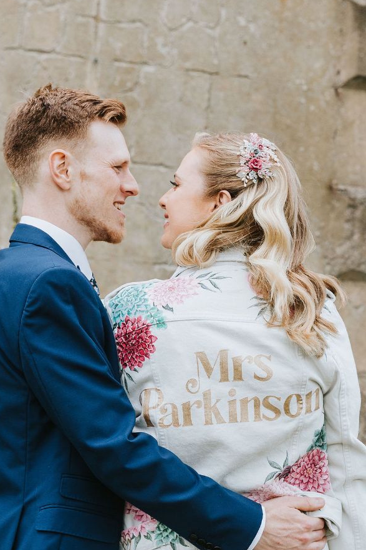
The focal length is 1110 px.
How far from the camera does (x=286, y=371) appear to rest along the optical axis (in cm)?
218

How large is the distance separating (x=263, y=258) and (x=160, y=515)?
0.55 meters

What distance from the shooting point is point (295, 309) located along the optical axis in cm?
224

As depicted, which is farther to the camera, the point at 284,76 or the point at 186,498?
the point at 284,76

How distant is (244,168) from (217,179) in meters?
0.07

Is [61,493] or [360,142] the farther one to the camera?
[360,142]

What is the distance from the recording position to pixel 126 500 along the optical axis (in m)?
2.14

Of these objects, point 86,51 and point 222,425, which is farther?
point 86,51

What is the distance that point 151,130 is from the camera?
15.6ft

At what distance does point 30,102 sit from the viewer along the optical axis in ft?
7.97

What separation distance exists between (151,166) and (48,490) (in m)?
2.75

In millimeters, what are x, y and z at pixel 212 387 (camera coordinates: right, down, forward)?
(57, 219, 2165)

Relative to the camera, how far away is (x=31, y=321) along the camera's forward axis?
2.12 metres

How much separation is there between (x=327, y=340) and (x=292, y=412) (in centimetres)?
17

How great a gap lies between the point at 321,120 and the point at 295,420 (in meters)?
2.79

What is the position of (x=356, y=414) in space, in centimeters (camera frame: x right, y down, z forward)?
(37, 30, 235)

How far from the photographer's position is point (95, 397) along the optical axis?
2067mm

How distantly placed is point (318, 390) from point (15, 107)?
2.95 feet

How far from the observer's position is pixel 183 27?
4770mm

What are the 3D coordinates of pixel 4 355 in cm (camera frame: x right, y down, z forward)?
(-35, 16, 218)

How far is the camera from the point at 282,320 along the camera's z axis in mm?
2186
